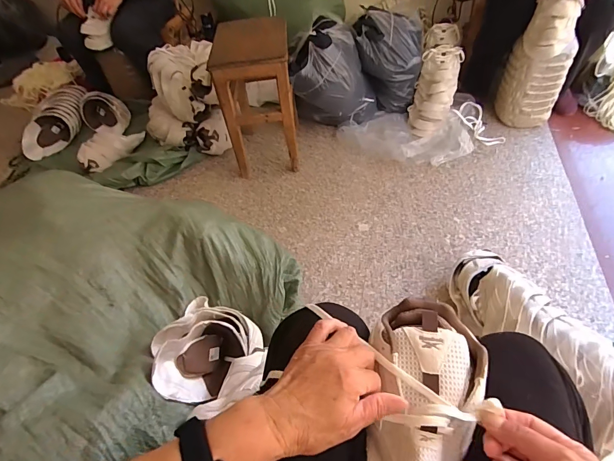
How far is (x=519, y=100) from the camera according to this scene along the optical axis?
1.314 meters

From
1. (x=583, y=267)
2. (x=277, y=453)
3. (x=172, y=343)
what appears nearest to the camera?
(x=277, y=453)

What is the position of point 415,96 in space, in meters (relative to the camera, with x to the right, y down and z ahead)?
(0.437, -0.539, 1.429)

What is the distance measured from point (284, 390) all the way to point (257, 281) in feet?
1.807

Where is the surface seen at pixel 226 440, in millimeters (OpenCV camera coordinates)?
(-62, 163, 275)

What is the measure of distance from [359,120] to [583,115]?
894 mm

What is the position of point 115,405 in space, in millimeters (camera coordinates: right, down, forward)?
(-298, 272, 551)

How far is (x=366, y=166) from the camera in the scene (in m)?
1.287

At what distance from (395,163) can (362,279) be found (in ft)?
1.718

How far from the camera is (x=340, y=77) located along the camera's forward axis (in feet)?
4.061

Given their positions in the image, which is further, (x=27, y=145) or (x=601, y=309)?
(x=27, y=145)

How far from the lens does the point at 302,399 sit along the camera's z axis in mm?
305

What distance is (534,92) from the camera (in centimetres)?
127.9

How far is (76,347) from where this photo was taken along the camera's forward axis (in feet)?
2.128

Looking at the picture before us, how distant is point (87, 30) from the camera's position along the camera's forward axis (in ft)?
4.499

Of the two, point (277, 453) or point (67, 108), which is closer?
point (277, 453)

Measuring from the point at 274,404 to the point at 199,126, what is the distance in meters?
1.225

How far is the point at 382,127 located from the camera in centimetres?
140.0

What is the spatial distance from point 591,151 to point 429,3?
107.3 cm

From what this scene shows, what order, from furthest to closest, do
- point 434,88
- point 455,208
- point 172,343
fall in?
point 434,88 > point 455,208 > point 172,343

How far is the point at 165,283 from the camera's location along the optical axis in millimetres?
799

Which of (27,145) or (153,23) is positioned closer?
(27,145)

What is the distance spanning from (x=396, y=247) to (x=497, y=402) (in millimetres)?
736
